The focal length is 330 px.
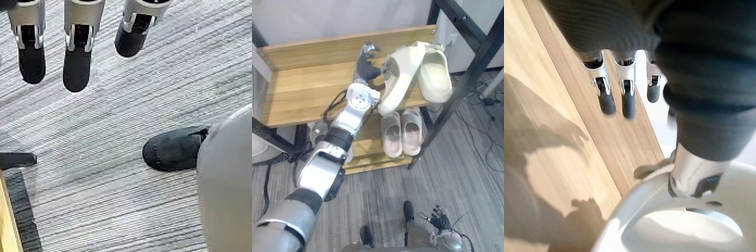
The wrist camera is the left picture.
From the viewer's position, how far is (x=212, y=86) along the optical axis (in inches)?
22.69

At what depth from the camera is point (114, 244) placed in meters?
0.607

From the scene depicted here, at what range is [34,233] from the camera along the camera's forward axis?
2.125 ft

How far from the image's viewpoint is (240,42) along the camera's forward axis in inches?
22.36

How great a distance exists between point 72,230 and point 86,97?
0.254 meters

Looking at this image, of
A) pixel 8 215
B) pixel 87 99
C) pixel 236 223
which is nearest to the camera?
pixel 236 223

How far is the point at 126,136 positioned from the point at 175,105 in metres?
0.100

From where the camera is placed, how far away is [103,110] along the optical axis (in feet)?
2.040

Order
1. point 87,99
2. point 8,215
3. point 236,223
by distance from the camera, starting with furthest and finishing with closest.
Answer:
point 87,99
point 8,215
point 236,223

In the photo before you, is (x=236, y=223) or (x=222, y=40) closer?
(x=236, y=223)

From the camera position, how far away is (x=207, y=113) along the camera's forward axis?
1.890 feet

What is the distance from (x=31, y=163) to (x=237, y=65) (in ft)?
1.330

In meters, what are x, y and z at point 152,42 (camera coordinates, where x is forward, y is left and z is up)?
(0.603, -0.046, 0.151)

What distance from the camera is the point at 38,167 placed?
652 mm

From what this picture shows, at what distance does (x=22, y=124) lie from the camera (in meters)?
0.666

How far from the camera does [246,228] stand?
6.65 inches

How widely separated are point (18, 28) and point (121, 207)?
48.9cm

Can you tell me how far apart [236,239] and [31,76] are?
14.1 centimetres

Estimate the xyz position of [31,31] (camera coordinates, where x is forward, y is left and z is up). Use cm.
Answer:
(16.4, 4.9, 4.9)

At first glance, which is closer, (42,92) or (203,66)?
(203,66)

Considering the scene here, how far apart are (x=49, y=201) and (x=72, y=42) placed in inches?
20.45

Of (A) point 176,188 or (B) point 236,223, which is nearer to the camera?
(B) point 236,223

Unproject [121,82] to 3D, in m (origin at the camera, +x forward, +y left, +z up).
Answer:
(0.614, 0.010, 0.081)
